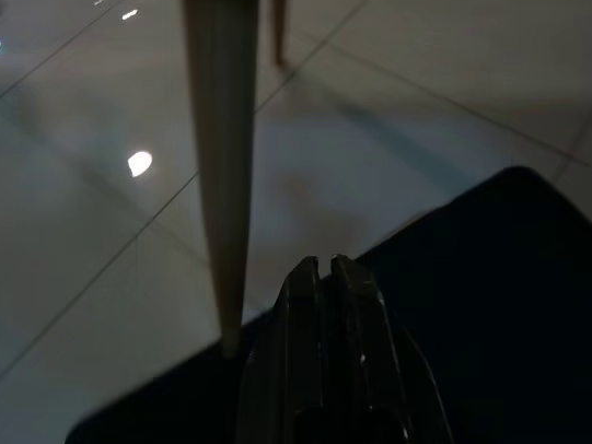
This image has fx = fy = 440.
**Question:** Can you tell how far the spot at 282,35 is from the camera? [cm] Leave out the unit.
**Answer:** 93.6

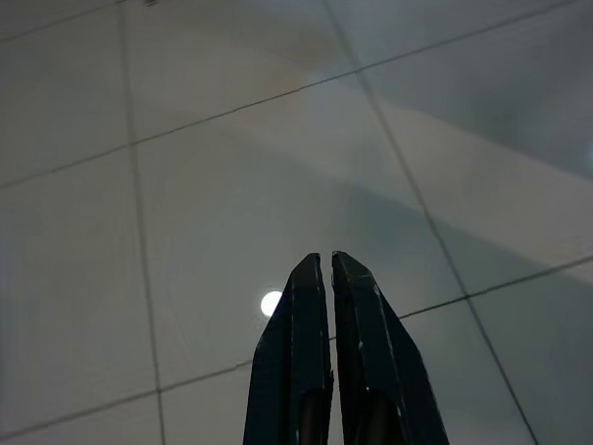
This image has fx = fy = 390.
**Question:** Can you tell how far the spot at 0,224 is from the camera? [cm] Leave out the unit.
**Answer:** 90.6

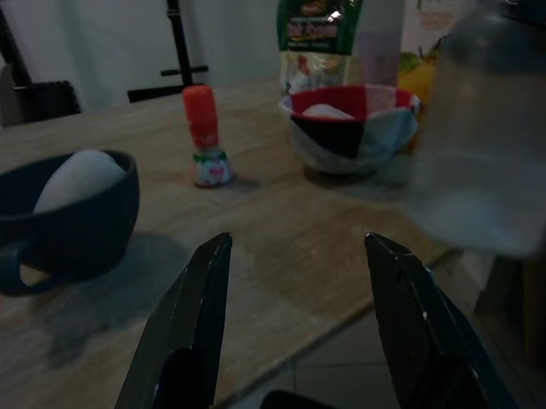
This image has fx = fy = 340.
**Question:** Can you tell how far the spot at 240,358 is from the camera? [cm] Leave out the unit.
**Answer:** 16.0

